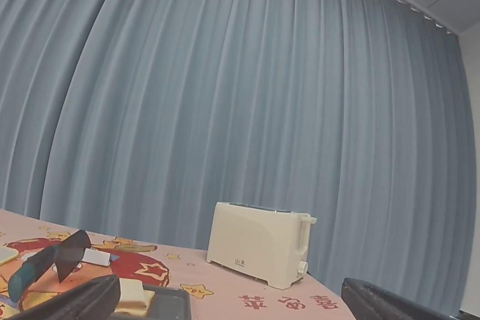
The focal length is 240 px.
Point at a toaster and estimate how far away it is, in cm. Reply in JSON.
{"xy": [261, 243], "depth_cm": 48.8}
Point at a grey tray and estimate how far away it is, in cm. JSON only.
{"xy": [170, 307], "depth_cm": 31.0}
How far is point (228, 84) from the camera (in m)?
1.23
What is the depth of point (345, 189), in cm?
127.2
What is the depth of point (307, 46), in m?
1.31
